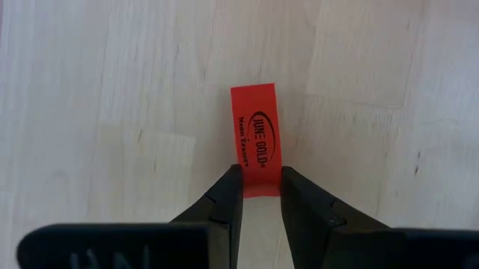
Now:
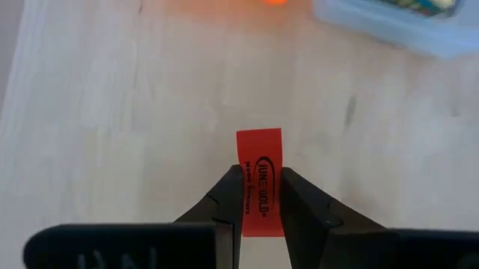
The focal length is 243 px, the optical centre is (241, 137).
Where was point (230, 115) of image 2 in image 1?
[319, 116]
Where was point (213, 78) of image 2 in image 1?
[296, 57]
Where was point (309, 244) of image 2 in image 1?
on the gripper
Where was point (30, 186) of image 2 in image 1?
[43, 208]
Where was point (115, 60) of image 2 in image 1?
[149, 27]
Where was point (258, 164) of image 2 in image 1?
moved
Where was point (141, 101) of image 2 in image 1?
[187, 93]
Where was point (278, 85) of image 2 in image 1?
[395, 70]
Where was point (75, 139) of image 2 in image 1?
[98, 146]
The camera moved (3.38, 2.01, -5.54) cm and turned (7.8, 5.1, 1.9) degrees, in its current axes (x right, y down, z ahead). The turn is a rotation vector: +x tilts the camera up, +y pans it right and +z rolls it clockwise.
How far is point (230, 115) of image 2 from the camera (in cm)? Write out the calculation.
Match in image 1: (319, 116)
Lens distortion: small
Without the rotation = (319, 116) rotated by (-7.8, -5.1, -1.9) degrees = (295, 147)
Parallax in x = 295 - 230 = 65 px
Pixels from centre = 295 - 241 = 54 px
Depth = (focal length * move right - pixels from centre * move ahead) / parallax = (243 * 3.38 - 54 * (-5.54)) / 65 = (821.34 - (-299.16)) / 65 = 1120.5 / 65 = 17.2 cm
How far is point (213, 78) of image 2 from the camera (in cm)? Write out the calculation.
Match in image 1: (296, 57)
Lens distortion: small
Without the rotation = (296, 57) rotated by (-7.8, -5.1, -1.9) degrees = (270, 92)
Parallax in x = 270 - 213 = 57 px
Pixels from centre = 270 - 241 = 29 px
Depth = (focal length * move right - pixels from centre * move ahead) / parallax = (243 * 3.38 - 29 * (-5.54)) / 57 = (821.34 - (-160.66)) / 57 = 982 / 57 = 17.2 cm
